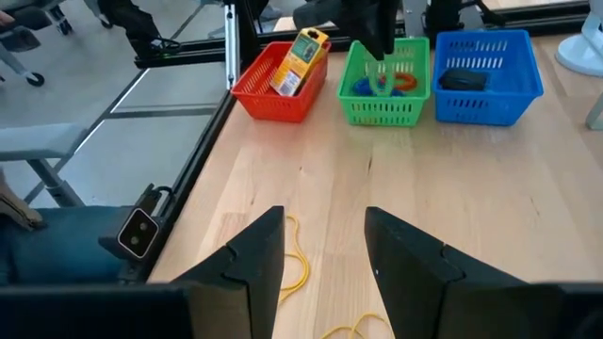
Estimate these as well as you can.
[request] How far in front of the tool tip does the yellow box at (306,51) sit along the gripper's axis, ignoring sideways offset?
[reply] 41.4 centimetres
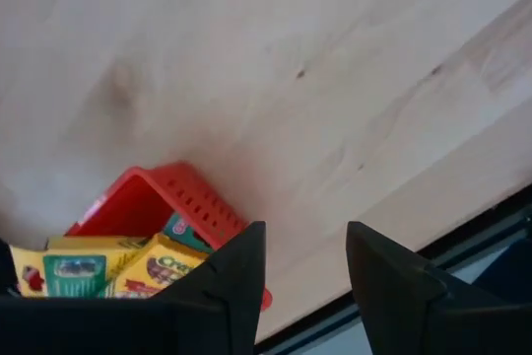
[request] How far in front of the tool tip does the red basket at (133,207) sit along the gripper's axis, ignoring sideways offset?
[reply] 9.7 centimetres
